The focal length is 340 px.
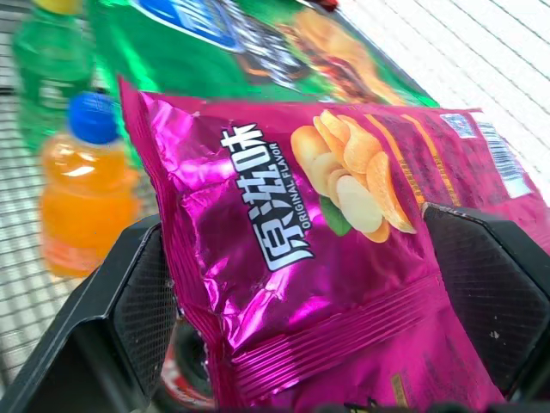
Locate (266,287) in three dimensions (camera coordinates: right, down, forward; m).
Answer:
(-0.001, 0.020, 0.084)

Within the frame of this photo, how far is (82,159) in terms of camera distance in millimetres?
185

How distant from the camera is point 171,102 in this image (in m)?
0.094

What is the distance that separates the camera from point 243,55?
15.0 cm

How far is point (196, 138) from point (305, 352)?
62 mm

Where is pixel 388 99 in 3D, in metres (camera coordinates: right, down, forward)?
(0.068, -0.061, 0.194)

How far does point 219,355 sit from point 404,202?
0.082m

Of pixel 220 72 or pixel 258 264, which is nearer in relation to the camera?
pixel 258 264

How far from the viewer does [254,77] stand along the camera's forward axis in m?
0.145

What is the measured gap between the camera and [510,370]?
0.226 feet

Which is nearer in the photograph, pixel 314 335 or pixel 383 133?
pixel 314 335

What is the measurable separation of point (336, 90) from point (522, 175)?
0.123 m

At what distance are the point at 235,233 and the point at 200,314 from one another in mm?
21

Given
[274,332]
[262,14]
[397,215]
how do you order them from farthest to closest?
[262,14] → [397,215] → [274,332]

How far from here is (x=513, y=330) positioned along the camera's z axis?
0.223 feet

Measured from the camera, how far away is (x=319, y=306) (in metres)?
0.088

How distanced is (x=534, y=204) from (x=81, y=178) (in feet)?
0.775

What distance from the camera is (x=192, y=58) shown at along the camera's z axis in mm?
127

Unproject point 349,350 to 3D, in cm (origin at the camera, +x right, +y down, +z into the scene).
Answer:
(2.1, 3.8, 8.9)

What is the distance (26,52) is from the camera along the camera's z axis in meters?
0.252

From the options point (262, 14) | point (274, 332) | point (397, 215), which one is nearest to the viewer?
point (274, 332)

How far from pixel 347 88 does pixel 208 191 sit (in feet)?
0.418

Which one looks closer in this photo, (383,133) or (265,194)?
(265,194)
